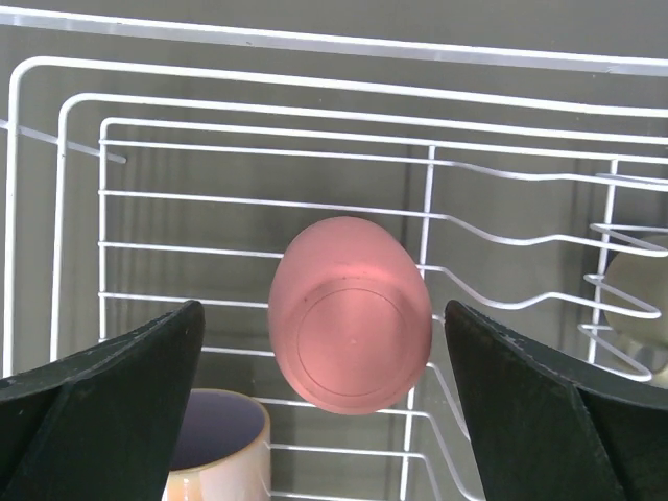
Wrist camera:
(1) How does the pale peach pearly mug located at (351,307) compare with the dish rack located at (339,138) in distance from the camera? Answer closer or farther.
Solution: Closer
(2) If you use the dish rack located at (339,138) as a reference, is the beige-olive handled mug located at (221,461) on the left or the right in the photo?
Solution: Left
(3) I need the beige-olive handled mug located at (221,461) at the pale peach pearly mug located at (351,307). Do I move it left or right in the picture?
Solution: Right
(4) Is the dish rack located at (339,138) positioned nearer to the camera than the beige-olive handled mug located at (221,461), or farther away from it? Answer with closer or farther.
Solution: Farther
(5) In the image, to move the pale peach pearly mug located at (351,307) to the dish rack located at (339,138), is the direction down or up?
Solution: Up
